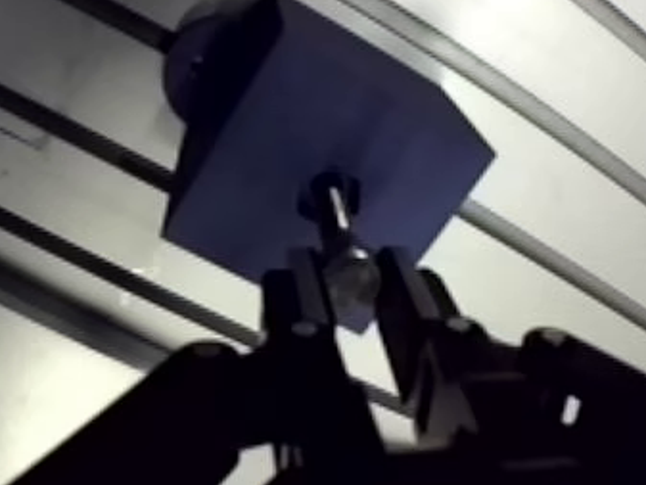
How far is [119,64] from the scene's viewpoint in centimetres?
26.0

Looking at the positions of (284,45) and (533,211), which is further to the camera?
(533,211)

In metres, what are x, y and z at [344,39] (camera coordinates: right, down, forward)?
(0.008, -0.067, 0.237)

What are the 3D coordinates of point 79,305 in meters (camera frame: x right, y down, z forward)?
(-0.107, 0.029, 0.312)

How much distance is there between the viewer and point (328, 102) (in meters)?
0.203

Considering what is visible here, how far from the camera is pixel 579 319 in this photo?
0.338m

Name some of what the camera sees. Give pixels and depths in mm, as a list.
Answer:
- blue block (301, 115): 204 mm

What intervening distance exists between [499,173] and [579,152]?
0.136 ft

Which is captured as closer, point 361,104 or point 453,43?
point 361,104

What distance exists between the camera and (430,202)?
22.1cm

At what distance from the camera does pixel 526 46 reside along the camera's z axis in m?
0.272

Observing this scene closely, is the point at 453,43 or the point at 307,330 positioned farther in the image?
the point at 453,43

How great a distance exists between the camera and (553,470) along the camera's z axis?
0.307 feet

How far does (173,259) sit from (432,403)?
184mm

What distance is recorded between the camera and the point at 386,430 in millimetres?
359

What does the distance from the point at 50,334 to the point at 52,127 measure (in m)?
0.090

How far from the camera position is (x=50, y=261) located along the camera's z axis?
0.300 metres

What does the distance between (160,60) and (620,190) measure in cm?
20.2
